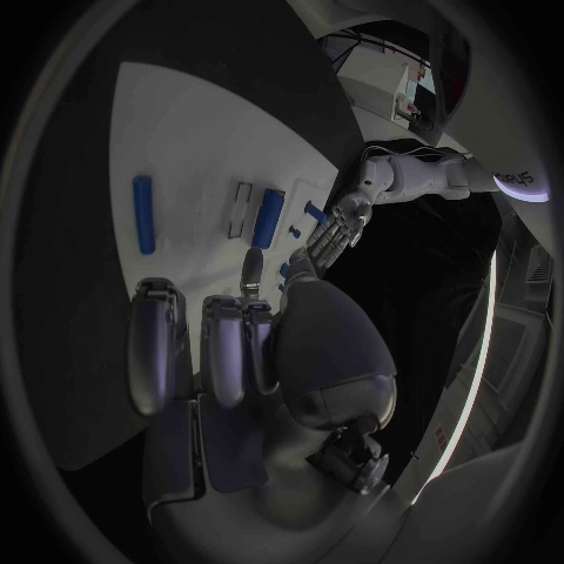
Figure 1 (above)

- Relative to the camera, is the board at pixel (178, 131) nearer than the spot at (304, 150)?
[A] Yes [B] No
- [A]
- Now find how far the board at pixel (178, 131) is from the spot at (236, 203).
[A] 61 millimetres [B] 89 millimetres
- [B]
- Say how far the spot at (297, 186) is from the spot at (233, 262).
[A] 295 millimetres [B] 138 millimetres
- [B]
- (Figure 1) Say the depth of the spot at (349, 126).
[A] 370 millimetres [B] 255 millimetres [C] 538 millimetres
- [B]
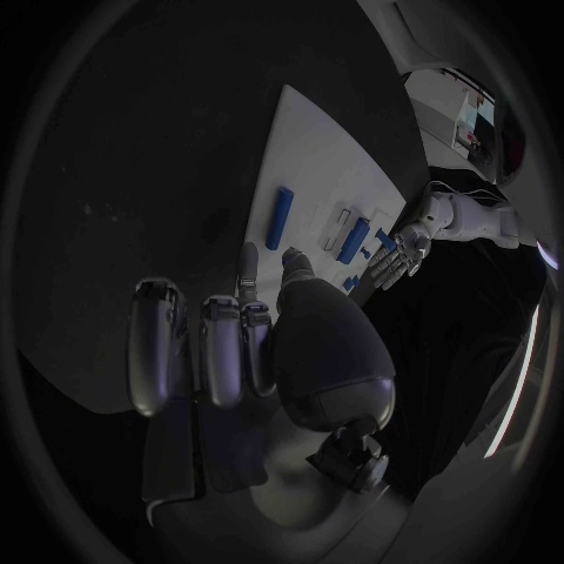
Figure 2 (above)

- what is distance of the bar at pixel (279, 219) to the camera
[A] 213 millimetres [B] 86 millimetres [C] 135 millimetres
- [C]
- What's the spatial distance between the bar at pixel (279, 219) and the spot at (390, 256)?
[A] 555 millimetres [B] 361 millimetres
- [B]
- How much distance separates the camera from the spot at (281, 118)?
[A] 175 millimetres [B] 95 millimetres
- [B]
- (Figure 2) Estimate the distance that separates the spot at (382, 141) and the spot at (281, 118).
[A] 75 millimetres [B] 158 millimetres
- [B]
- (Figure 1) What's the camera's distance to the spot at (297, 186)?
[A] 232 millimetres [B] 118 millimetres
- [A]
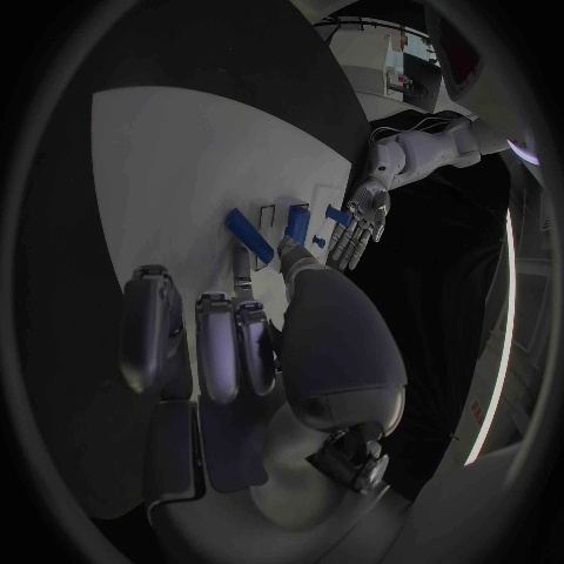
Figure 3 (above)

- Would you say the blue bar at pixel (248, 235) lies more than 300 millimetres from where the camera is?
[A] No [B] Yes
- [A]
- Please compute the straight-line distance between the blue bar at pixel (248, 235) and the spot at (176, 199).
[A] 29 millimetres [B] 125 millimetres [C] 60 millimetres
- [C]
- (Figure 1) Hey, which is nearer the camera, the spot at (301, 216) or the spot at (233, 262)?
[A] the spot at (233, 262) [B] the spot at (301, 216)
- [A]
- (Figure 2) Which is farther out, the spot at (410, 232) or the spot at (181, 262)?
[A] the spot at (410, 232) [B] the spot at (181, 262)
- [A]
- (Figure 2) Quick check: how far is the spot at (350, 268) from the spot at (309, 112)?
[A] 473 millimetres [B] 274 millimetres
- [B]
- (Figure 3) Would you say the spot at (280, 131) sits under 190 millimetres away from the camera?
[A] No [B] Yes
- [B]
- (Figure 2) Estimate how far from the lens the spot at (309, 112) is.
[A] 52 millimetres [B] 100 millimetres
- [B]
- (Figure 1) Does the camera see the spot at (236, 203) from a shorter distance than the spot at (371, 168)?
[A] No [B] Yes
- [B]
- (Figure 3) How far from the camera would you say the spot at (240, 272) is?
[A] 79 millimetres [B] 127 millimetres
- [B]
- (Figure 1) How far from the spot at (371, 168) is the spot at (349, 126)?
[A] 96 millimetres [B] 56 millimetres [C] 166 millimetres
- [A]
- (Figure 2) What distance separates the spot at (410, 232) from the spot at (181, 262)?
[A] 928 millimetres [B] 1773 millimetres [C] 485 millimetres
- [C]
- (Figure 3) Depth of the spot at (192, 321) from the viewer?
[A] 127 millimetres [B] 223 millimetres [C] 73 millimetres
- [A]
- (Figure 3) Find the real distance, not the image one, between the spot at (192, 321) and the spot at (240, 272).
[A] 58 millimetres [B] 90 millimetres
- [A]
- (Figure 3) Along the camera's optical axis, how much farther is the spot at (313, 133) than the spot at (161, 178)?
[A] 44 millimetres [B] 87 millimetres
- [B]
